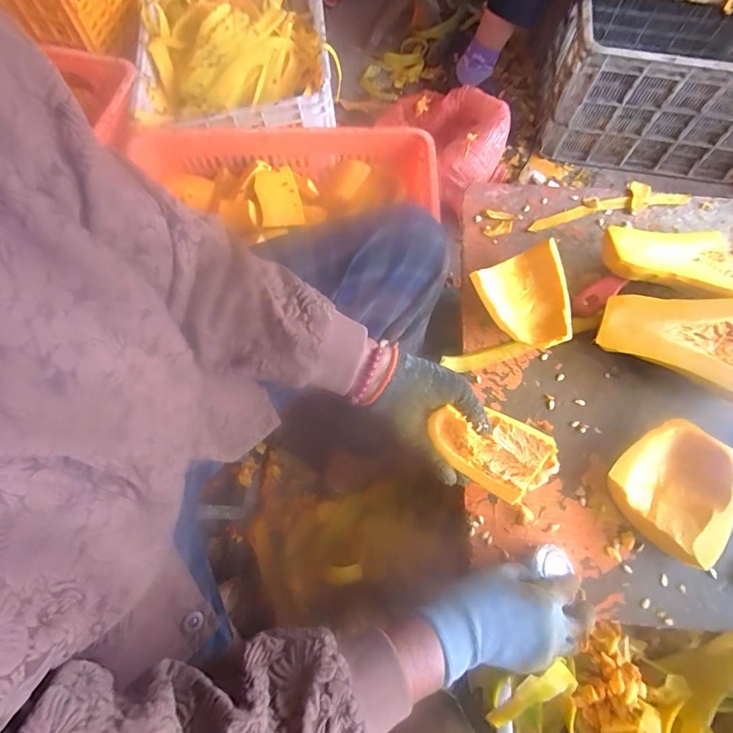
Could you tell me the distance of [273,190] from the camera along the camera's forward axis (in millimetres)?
704

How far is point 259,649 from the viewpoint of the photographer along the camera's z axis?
0.298 m

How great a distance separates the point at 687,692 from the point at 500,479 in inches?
11.52

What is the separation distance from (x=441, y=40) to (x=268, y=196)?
2.988 ft

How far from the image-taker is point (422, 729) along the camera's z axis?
52.6 centimetres

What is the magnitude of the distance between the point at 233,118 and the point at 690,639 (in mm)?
1009

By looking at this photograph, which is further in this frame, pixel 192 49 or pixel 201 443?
pixel 192 49

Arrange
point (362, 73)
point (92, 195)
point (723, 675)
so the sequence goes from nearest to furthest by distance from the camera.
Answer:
1. point (92, 195)
2. point (723, 675)
3. point (362, 73)

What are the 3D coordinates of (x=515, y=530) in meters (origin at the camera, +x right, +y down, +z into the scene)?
(0.166, 0.184, 0.455)

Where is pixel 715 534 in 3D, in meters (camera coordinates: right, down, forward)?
(0.348, 0.167, 0.405)

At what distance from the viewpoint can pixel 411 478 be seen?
29.34 inches

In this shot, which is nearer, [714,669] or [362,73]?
[714,669]

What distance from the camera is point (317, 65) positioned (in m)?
0.802

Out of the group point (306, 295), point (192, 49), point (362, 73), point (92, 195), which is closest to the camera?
point (92, 195)

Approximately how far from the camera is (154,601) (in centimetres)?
34.6

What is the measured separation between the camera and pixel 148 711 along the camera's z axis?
223 millimetres

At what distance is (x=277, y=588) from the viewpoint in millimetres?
648

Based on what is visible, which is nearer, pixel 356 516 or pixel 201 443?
pixel 201 443

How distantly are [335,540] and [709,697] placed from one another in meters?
0.496

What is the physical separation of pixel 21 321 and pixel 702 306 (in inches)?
25.05

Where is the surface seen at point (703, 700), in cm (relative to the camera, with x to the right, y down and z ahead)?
(34.3, 34.0, 41.5)

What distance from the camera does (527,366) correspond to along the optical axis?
529 millimetres

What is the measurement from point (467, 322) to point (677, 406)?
274 mm
